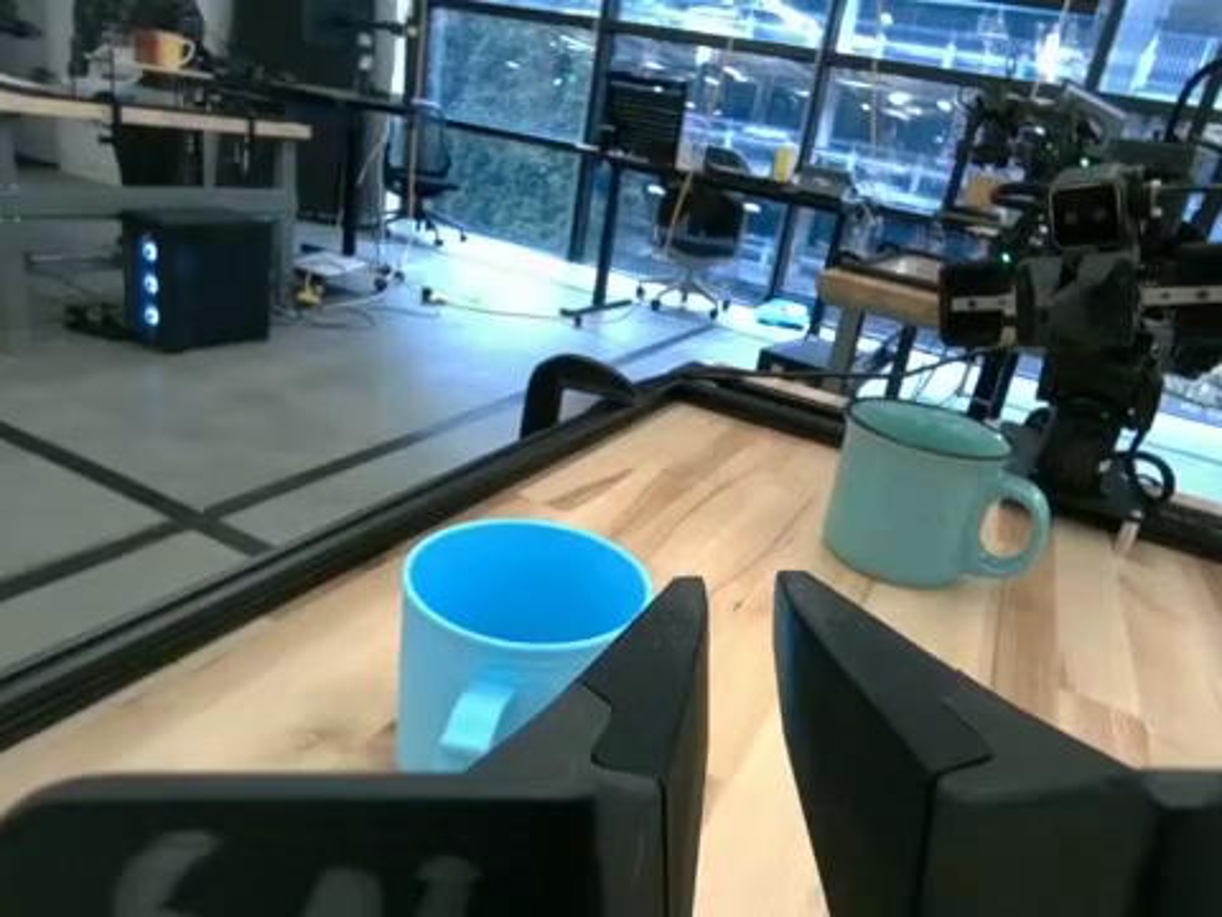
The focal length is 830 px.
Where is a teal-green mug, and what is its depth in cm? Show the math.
Location: (920, 485)
Endpoints: (836, 479), (1051, 523)
Size in the image = √((1051 - 836)² + (523 - 479)²) = 219 px
Physical size ≈ 14.1 cm
Depth = focal length × physical size / size in the image = 830 × 14.1 / 219 = 53.4 cm
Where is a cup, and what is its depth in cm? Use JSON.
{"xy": [169, 52], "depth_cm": 302.8}
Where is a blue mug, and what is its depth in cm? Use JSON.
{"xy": [525, 589], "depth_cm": 32.9}
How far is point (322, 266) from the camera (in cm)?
419.4
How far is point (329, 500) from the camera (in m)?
2.269
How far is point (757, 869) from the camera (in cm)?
30.3
